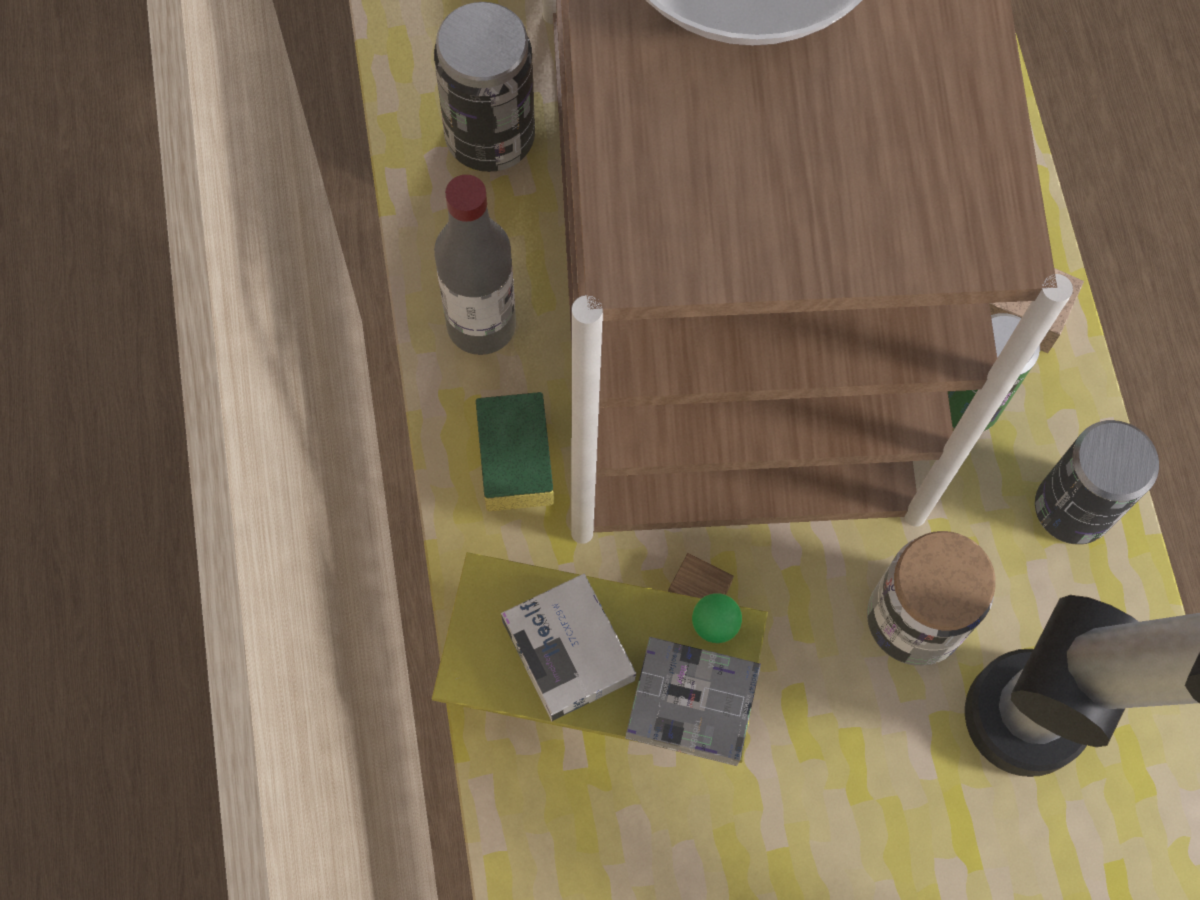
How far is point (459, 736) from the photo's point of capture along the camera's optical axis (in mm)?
1341

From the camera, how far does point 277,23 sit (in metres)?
1.722

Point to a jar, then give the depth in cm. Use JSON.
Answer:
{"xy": [485, 86], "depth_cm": 138.1}

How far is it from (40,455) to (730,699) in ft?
4.692

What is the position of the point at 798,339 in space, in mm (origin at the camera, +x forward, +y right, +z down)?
(1136, 132, -74)

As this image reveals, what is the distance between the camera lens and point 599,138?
1.026m

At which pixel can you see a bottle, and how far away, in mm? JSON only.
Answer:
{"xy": [475, 271], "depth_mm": 1312}

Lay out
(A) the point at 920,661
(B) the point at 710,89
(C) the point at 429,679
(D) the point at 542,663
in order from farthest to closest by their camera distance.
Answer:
(C) the point at 429,679
(A) the point at 920,661
(D) the point at 542,663
(B) the point at 710,89

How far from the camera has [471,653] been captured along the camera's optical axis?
1.270 metres

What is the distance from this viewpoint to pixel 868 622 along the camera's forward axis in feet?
4.491

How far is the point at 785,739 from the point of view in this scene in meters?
1.344

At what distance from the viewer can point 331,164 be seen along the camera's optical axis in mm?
2521

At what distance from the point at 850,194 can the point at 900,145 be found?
46 mm

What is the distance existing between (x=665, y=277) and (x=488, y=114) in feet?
1.558

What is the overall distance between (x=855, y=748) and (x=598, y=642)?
0.796 feet

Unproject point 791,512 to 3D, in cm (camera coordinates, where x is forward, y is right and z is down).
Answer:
(139.0, 15.6, 5.1)

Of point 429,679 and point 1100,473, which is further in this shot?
point 429,679

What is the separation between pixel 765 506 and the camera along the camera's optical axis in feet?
4.566

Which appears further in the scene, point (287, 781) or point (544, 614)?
point (544, 614)
